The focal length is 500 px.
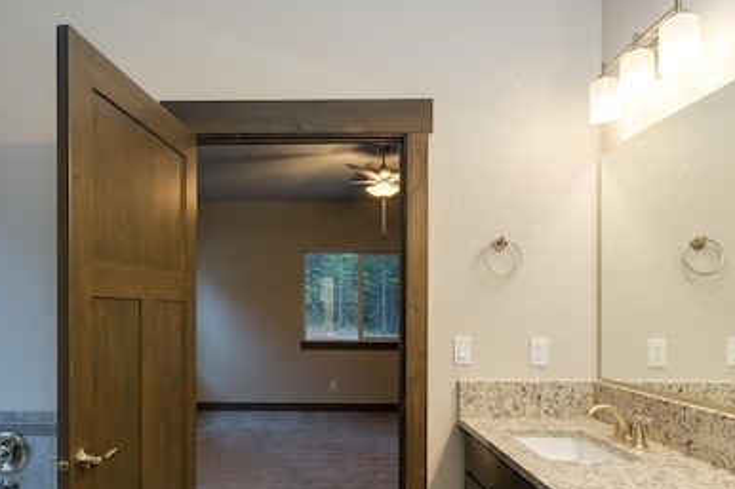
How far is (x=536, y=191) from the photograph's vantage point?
7.32 feet

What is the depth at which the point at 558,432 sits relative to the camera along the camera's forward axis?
6.30ft

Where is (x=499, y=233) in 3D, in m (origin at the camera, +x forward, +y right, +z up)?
(2.20, 0.53, 0.03)

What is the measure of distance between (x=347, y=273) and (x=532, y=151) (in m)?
4.54

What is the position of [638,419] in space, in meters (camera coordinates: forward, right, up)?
(1.76, 0.88, -0.59)

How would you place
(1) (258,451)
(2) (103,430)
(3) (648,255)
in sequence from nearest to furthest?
(2) (103,430)
(3) (648,255)
(1) (258,451)

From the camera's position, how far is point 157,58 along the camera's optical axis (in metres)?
2.10

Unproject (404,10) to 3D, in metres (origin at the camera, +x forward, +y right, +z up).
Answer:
(2.24, 0.13, 0.95)

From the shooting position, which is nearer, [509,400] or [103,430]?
[103,430]

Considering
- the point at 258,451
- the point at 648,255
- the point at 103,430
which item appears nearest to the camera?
the point at 103,430

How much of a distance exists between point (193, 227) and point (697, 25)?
1.82m

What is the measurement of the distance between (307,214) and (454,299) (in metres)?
4.54

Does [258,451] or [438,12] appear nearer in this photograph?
[438,12]

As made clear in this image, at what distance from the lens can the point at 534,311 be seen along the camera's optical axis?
2185mm

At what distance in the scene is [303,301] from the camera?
6.43 meters

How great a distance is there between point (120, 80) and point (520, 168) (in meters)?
1.56

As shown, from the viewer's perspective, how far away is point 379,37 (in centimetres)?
222

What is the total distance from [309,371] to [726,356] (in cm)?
516

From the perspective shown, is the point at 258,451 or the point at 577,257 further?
the point at 258,451

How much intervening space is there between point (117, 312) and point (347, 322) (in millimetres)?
5287

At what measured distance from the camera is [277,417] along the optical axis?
584 centimetres

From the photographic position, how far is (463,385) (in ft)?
6.88

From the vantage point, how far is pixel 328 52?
7.16 feet
